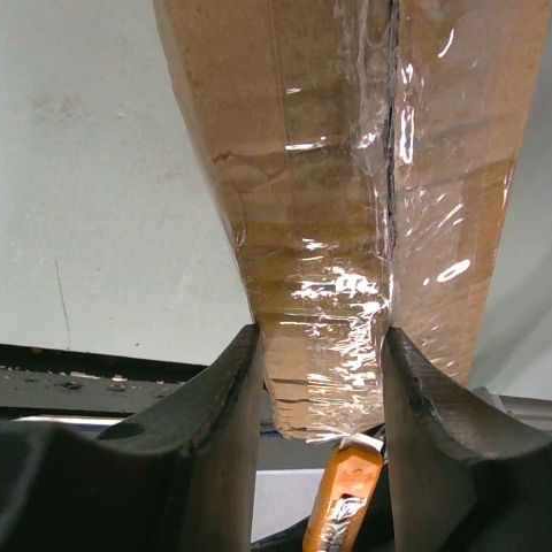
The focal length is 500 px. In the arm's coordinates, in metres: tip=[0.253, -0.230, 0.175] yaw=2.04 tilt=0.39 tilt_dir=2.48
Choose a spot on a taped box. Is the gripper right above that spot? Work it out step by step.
Taped box: pixel (355, 98)
Spot straight below the gripper: (325, 336)
Gap right in the picture ~ 0.006 m
Gap up in the picture ~ 0.073 m
Picture right, in the arm's axes = (cos(yaw), sin(yaw)) = (cos(2.04), sin(2.04)) = (-0.452, 0.892)
Picture up, in the arm's axes = (-sin(yaw), cos(yaw)) = (-0.892, -0.452)
Move = gap right * picture right + gap up * picture up = 0.006 * (-0.452, 0.892) + 0.073 * (-0.892, -0.452) = (-0.068, -0.028) m
New position = tip + move = (0.253, -0.230) + (-0.068, -0.028) = (0.185, -0.258) m
Distance to move = sqrt((-0.068)**2 + (-0.028)**2) = 0.074 m
Lined up (within 0.02 m)? 0.074 >= 0.02, so no
